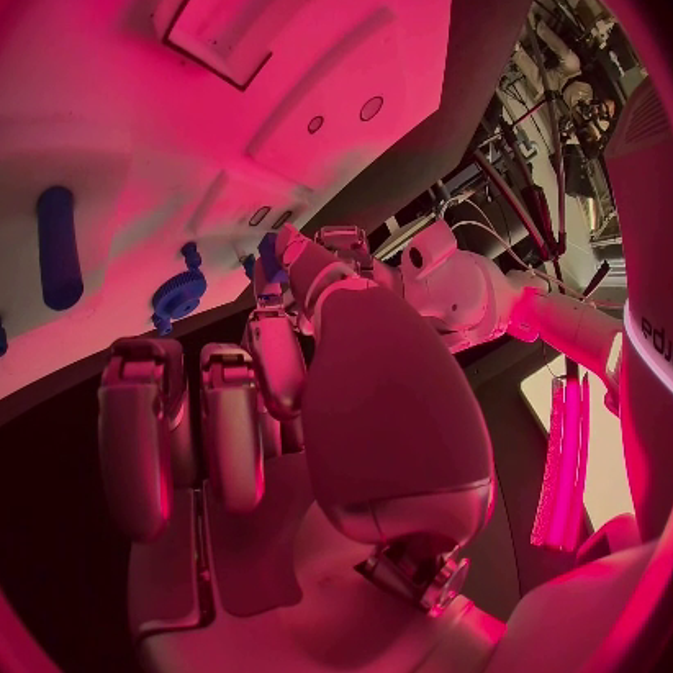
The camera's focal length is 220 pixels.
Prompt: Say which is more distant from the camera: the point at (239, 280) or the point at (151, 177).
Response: Looks like the point at (239, 280).

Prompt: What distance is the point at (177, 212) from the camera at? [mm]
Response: 113 millimeters from the camera.

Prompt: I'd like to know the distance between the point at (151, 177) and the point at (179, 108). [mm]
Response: Roughly 36 millimeters in a straight line.

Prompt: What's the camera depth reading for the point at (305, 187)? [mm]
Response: Looks like 191 millimeters.

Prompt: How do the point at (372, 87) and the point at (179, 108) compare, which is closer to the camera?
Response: The closer one is the point at (179, 108).

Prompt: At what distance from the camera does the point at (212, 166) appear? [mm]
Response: Somewhere near 104 millimeters.

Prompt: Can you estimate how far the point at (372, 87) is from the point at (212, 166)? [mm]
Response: approx 115 millimeters

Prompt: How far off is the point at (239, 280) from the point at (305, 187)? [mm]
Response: 168 millimeters

